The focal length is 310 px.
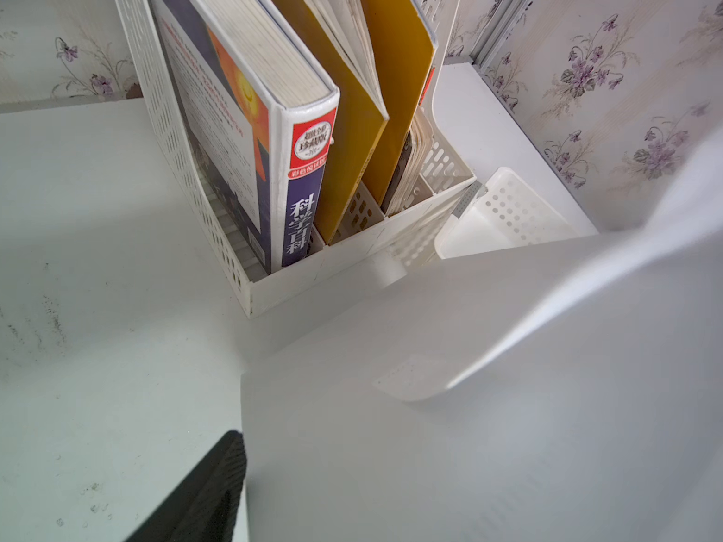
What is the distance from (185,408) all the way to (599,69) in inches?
34.35

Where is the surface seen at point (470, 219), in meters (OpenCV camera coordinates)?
(0.177, -0.079, 0.511)

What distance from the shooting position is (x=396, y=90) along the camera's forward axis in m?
0.231

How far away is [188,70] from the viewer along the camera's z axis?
0.696 feet

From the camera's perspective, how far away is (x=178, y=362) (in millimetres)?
304

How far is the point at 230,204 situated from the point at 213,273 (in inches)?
3.06

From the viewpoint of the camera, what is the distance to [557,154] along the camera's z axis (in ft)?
2.401

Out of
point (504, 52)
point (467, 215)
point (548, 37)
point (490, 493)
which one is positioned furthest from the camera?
point (504, 52)

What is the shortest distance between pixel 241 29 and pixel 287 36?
0.023 m

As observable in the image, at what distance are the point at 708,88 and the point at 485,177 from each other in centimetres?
37.7

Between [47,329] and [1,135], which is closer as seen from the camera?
[47,329]

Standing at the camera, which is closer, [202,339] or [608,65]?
[202,339]

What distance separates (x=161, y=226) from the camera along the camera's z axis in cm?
34.8

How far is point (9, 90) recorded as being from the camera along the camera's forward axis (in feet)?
1.153

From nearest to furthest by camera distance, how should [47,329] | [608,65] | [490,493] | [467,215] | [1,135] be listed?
[490,493] < [47,329] < [1,135] < [467,215] < [608,65]

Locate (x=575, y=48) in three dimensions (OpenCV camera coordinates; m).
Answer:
(0.434, -0.422, 0.640)

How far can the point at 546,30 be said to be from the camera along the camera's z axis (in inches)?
26.16

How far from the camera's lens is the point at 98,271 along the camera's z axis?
0.311m

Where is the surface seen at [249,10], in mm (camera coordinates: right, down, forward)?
(-57, -125, 157)

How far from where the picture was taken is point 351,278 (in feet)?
1.310

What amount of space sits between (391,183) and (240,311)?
207mm

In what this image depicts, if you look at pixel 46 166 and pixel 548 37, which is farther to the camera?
pixel 548 37

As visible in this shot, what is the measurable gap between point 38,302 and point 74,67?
281 mm
